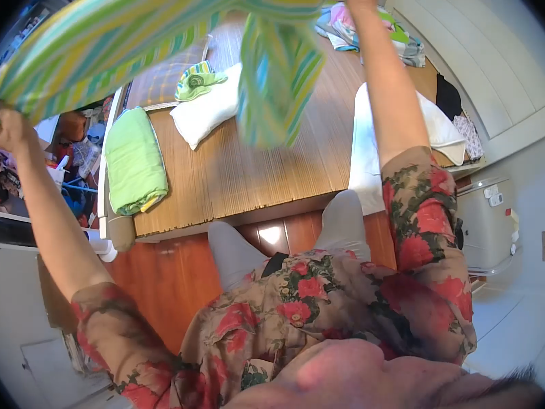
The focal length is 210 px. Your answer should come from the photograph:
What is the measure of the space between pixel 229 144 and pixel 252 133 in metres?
0.25

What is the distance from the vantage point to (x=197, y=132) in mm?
768

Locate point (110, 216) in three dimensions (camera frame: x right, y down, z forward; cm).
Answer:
(-71.6, 4.4, 71.9)

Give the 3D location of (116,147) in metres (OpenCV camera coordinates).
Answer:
(-0.680, -0.254, 0.702)

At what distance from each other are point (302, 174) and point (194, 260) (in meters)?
0.81

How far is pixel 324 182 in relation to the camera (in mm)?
738

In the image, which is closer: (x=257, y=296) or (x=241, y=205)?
(x=257, y=296)

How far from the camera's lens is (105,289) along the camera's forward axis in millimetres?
188

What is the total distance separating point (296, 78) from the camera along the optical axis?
53.1 cm

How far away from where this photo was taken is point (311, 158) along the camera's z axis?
75.9cm

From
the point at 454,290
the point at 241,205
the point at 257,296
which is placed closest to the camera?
the point at 454,290

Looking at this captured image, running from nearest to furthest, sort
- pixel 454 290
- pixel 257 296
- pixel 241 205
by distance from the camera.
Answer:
pixel 454 290 → pixel 257 296 → pixel 241 205

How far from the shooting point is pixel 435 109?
69.3cm

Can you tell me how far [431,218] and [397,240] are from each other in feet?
0.17

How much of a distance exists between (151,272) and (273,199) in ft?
3.14

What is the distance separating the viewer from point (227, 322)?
250 millimetres

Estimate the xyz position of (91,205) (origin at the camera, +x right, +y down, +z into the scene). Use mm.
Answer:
(-1481, -7, 1239)

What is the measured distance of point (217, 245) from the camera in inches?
26.64

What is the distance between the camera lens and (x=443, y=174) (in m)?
0.19

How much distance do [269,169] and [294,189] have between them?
11.9cm

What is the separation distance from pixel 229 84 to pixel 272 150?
1.192ft
